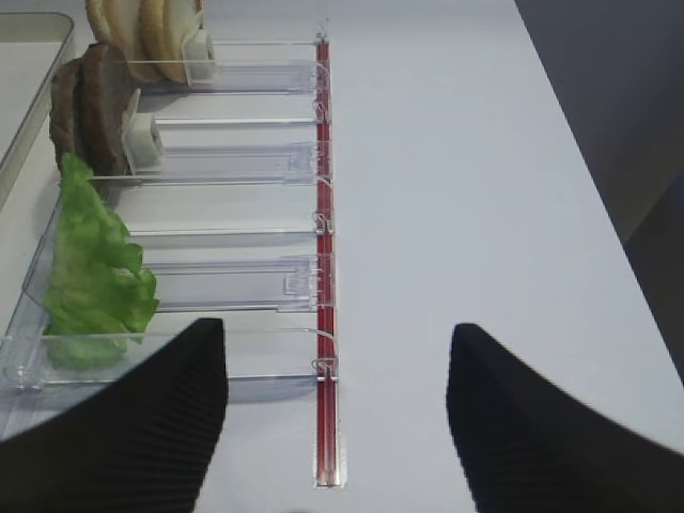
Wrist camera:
Prompt: From the camera, how far is the red strip at (324, 267) in cm?
Response: 34.7 cm.

Prompt: When you look at this photo, can you tell me which of the two, point (448, 22) or point (622, 79), is positioned farther away from the camera that took it?
Response: Point (622, 79).

Prompt: Given point (355, 21) and point (244, 282), return the one farther from the camera.
Response: Point (355, 21).

